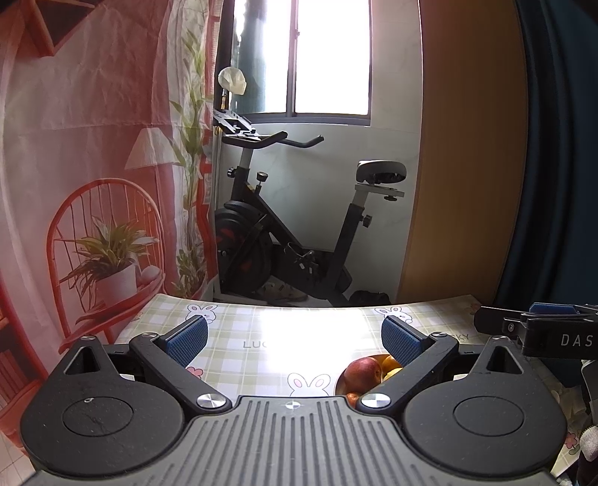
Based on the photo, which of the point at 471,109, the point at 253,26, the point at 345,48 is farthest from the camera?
the point at 253,26

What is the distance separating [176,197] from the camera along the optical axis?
91.3 cm

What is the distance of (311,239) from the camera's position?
62.11 inches

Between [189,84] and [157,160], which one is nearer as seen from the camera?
[157,160]

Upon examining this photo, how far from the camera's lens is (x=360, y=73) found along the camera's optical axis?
1310 mm

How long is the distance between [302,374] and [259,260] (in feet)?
3.20

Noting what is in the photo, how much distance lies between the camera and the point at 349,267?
61.31 inches

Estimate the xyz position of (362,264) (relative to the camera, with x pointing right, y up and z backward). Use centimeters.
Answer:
(38.8, -6.5, -153.9)

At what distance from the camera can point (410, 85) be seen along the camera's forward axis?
1.15 m

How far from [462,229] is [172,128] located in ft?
3.15

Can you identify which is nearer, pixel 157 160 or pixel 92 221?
pixel 92 221

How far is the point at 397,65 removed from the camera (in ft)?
3.74

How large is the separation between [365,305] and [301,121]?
1.05m

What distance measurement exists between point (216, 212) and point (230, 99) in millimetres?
808

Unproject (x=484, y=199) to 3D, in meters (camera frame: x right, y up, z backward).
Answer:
(0.518, 0.146, -0.621)

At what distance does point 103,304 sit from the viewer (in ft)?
2.01

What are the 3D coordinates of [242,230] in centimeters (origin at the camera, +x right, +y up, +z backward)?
(-25.6, 11.4, -138.6)

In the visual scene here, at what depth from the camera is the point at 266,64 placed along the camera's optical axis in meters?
1.48

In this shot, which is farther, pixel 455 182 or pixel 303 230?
pixel 303 230

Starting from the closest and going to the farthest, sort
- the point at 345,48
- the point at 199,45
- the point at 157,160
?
the point at 157,160 → the point at 199,45 → the point at 345,48

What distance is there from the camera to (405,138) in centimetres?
121.6

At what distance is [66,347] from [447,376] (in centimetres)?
76.3

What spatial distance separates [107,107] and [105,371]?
2.511 ft
